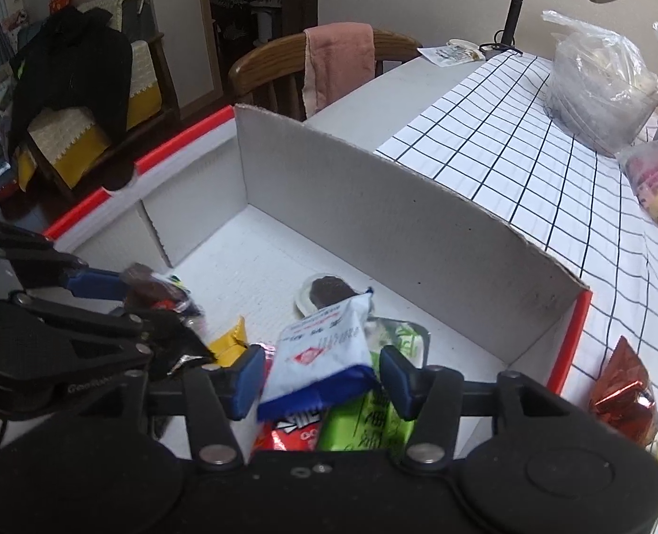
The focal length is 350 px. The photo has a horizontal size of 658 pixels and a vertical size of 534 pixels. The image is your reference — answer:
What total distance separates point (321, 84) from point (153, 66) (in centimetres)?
127.8

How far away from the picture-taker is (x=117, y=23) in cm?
116.8

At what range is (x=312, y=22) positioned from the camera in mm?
2236

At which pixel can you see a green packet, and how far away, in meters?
(369, 421), 0.130 meters

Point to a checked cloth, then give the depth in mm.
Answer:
[520, 162], 400 mm

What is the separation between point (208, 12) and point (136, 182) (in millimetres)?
2030

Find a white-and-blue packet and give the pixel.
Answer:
(325, 355)

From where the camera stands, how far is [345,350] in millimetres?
134

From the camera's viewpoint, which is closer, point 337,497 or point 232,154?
point 337,497

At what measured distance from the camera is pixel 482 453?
5.3 centimetres

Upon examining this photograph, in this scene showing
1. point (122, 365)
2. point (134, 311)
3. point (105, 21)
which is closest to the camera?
point (122, 365)

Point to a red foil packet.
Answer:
[623,394]

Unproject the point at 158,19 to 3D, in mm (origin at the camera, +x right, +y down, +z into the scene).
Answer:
(-876, -1290, 1326)

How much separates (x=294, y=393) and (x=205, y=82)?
2214 mm

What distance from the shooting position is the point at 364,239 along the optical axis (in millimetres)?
262

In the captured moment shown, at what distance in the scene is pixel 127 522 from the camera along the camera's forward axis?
3.4 cm

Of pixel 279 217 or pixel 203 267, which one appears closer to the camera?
pixel 203 267

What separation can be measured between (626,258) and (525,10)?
70.8 cm

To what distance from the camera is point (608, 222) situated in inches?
13.47

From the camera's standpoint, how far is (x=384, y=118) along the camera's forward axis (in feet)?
1.45

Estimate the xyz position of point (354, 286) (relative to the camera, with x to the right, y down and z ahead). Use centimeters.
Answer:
(2.0, 1.5, 28.0)
